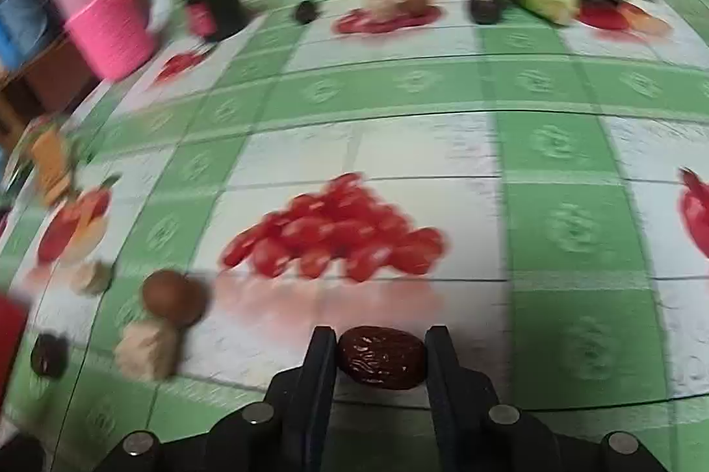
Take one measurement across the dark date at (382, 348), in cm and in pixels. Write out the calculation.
Physical size ~ 1.8 cm
Edge pixels: (379, 387), (384, 327)
Size in pixels = sqrt((384 - 379)**2 + (387 - 327)**2) = 60 px
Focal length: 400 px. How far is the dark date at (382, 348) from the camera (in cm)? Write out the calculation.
Depth = focal length * physical size / size in pixels = 400 * 1.8 / 60 = 12.0 cm
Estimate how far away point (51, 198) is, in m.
0.24
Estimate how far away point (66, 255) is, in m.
0.20
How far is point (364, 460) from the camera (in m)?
0.11
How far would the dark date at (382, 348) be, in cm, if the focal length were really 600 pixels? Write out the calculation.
Depth = focal length * physical size / size in pixels = 600 * 1.8 / 60 = 18.0 cm
